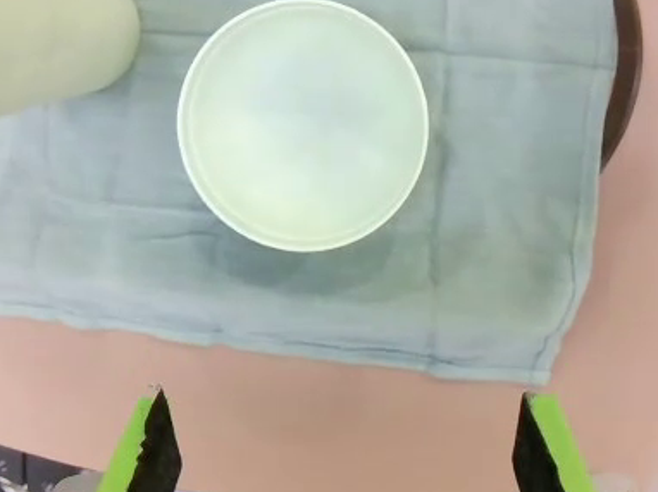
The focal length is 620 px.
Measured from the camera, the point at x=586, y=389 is 357 millimetres away.
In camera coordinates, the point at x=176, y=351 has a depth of 378 millimetres.
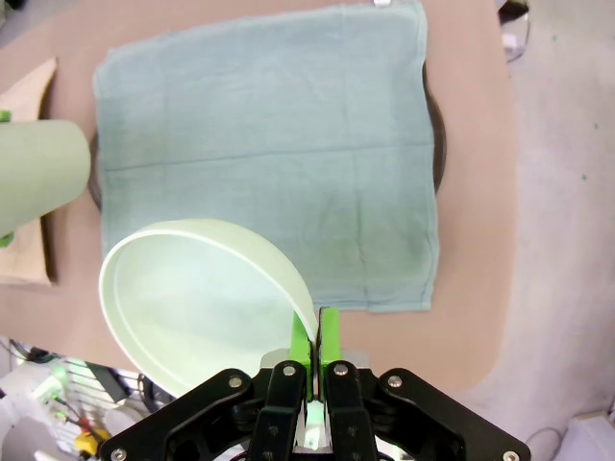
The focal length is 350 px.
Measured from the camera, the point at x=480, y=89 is 335 millimetres away.
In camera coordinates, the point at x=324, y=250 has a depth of 385 millimetres.
